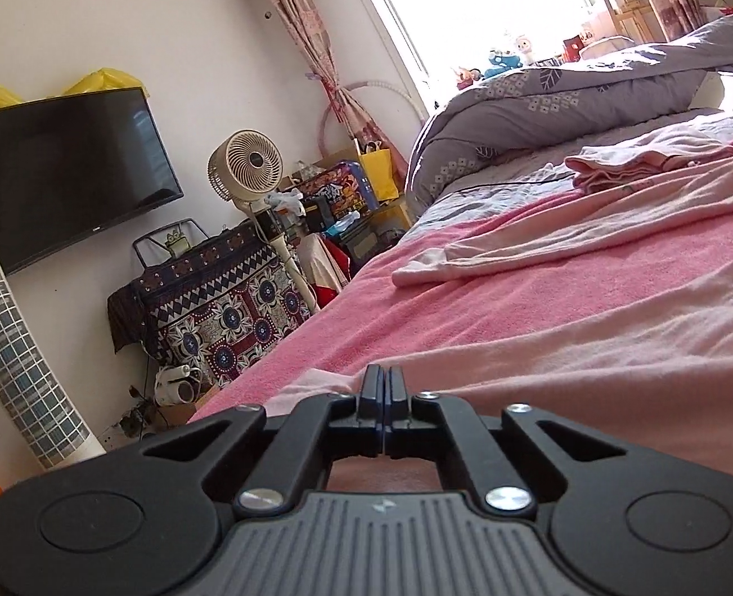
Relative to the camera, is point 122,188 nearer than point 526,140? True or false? false
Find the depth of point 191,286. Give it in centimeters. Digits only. 125
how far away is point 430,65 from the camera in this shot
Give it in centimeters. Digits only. 289
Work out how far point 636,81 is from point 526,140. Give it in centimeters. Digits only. 35
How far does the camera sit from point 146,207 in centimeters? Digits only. 136
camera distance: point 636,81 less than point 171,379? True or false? true
